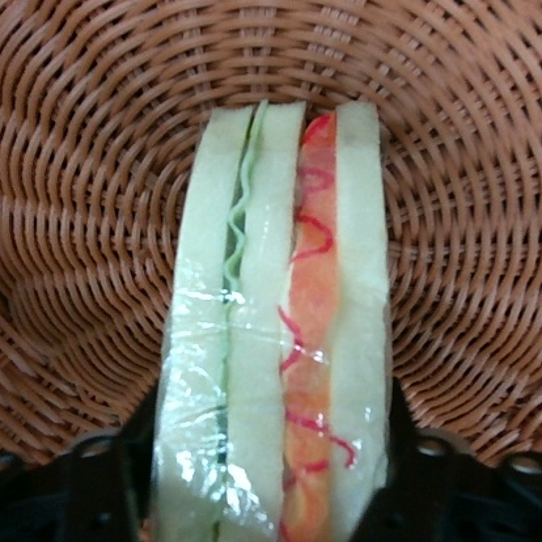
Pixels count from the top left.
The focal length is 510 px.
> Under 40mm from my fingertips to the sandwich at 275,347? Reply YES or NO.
NO
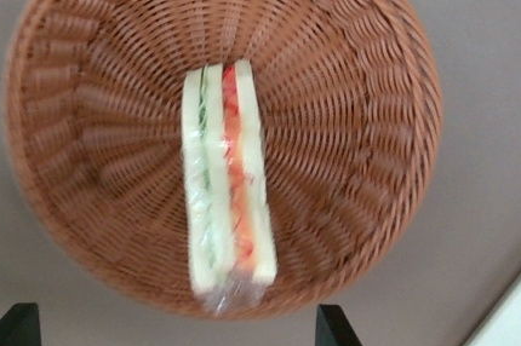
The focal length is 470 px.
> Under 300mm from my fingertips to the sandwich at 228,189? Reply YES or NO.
YES
